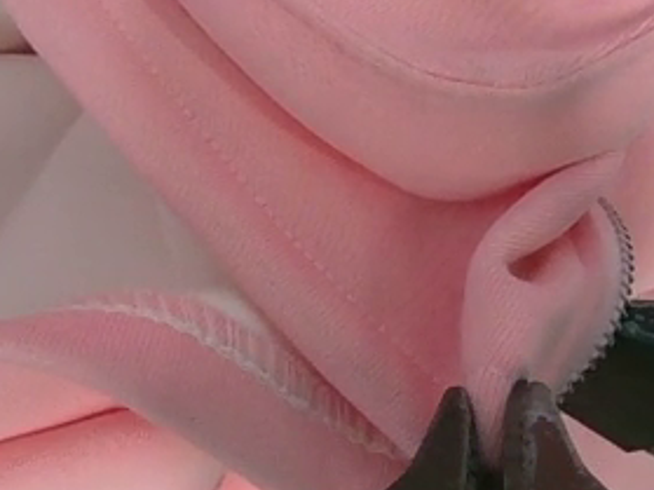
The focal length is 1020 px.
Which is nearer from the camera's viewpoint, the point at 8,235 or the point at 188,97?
the point at 188,97

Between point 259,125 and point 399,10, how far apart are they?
3.4 centimetres

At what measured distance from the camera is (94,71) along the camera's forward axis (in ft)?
0.635

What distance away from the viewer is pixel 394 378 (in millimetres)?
169

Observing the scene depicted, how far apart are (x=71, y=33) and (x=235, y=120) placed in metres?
0.034

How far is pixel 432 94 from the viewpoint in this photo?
0.551 ft

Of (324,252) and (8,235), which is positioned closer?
(324,252)

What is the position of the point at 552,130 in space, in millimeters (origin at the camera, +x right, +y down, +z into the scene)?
(38, -20, 169)

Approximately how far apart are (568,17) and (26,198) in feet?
0.411

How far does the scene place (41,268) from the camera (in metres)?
0.233

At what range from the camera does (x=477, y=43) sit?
0.170 metres

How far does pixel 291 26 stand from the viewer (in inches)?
6.86

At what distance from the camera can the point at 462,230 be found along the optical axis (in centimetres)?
17.9

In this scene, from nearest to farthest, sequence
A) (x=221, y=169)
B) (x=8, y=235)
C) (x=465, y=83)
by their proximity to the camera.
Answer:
1. (x=465, y=83)
2. (x=221, y=169)
3. (x=8, y=235)

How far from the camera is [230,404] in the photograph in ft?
0.595

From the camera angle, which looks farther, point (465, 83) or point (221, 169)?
point (221, 169)

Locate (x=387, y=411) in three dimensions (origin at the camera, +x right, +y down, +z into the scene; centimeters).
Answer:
(1.1, 2.8, 16.8)

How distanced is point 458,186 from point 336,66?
0.029 meters

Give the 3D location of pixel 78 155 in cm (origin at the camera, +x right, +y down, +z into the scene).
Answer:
(-5.2, -1.9, 23.2)

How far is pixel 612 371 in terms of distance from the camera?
0.591ft

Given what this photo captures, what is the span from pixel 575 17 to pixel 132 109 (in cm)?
8.1

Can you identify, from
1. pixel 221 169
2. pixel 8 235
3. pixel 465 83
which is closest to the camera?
pixel 465 83
